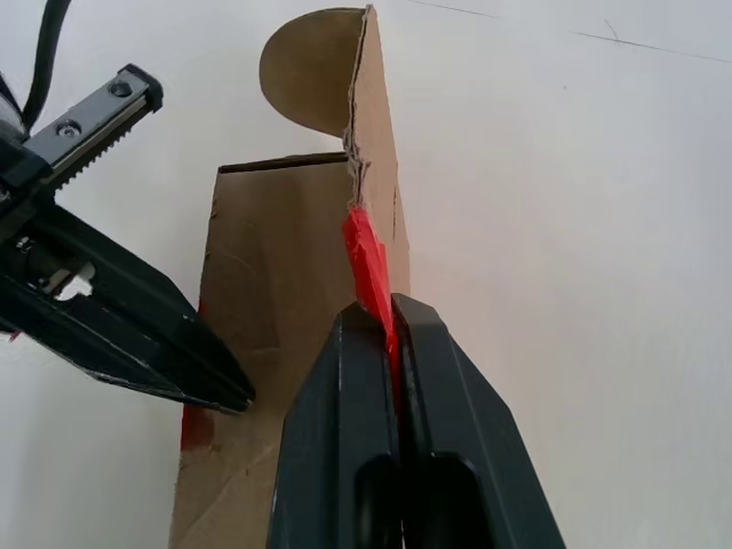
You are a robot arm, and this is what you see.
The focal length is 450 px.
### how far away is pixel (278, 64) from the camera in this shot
about 13.6 centimeters

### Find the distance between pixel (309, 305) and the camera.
about 13.4 centimeters

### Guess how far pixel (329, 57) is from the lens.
about 12.8 centimeters

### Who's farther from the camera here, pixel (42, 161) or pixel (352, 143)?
pixel (42, 161)

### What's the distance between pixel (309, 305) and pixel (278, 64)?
about 7.3 centimeters

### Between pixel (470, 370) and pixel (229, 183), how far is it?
about 11.7 centimeters

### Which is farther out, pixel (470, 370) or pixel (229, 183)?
pixel (229, 183)

